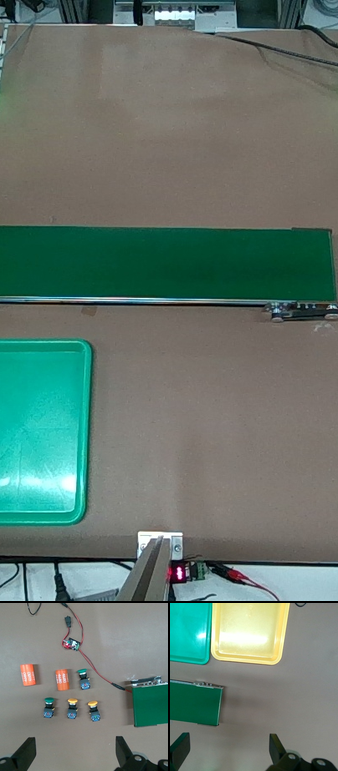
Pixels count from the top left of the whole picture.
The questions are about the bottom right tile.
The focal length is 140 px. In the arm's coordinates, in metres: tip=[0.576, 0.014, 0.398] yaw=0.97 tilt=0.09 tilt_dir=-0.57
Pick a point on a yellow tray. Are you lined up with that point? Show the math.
Yellow tray: pixel (249, 631)
Where the gripper would land: (235, 681)
Offset right in the picture ≈ 0.055 m
Offset up in the picture ≈ 0.193 m
Picture right, in the arm's axes = (cos(yaw), sin(yaw)) = (cos(0.97), sin(0.97)) = (0.565, 0.825)
Picture up, in the arm's axes = (-sin(yaw), cos(yaw)) = (-0.825, 0.565)
Move = offset right * picture right + offset up * picture up = 0.055 * (0.565, 0.825) + 0.193 * (-0.825, 0.565) = (-0.128, 0.154) m
Target = tip + move = (0.576, 0.014) + (-0.128, 0.154) = (0.448, 0.168) m
Distance to move = sqrt((-0.128)^2 + 0.154^2) = 0.200 m
Lined up (within 0.02 m)? 0.200 >= 0.02, so no
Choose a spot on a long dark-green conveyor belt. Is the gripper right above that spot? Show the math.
Long dark-green conveyor belt: pixel (172, 701)
Where the gripper would land: (235, 681)
Offset right in the picture ≈ -0.234 m
Offset up in the picture ≈ -0.057 m
Picture right, in the arm's axes = (cos(yaw), sin(yaw)) = (cos(0.97), sin(0.97)) = (0.565, 0.825)
Picture up, in the arm's axes = (-sin(yaw), cos(yaw)) = (-0.825, 0.565)
Move = offset right * picture right + offset up * picture up = -0.234 * (0.565, 0.825) + (-0.057) * (-0.825, 0.565) = (-0.085, -0.225) m
Target = tip + move = (0.576, 0.014) + (-0.085, -0.225) = (0.491, -0.211) m
Distance to move = sqrt((-0.085)^2 + (-0.225)^2) = 0.241 m
Lined up (within 0.02 m)? 0.241 >= 0.02, so no
